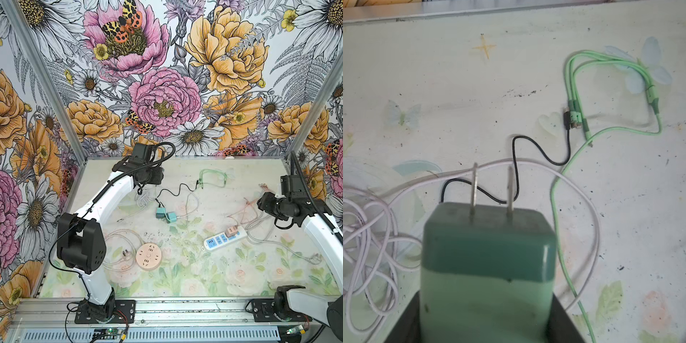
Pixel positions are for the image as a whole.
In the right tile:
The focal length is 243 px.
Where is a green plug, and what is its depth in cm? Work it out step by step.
Pixel: (486, 257)
Edges: (420, 285), (552, 296)
Size in the image = √((552 - 420)² + (296 - 285)²) = 132 px
Physical size ≈ 4.0 cm
Depth = focal length × physical size / size in the image = 243 × 4.0 / 132 = 7.4 cm
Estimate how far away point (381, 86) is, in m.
0.305
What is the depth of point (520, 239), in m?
0.070
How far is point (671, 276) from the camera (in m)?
0.316
